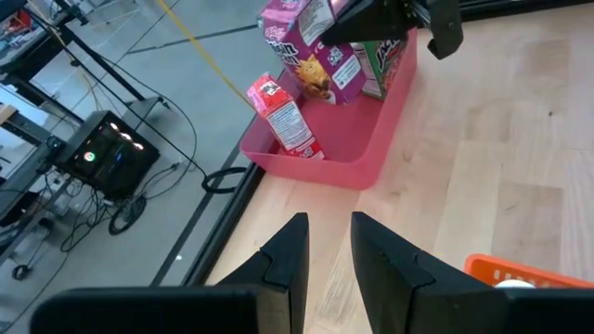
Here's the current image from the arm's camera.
Say the depth of the red carton at (273,101). Approximately 336 millimetres.
Which one is the hand closer to, the pink Raisin Bran carton at (325,66) or the orange bin at (487,268)? Closer one's the orange bin.
How far are the fingers' ends from the pink tray at (354,128)? Estimated at 338 millimetres.
What's the sideways correction so the jaws line up with the red carton at (273,101)? Something like 40 millimetres left.
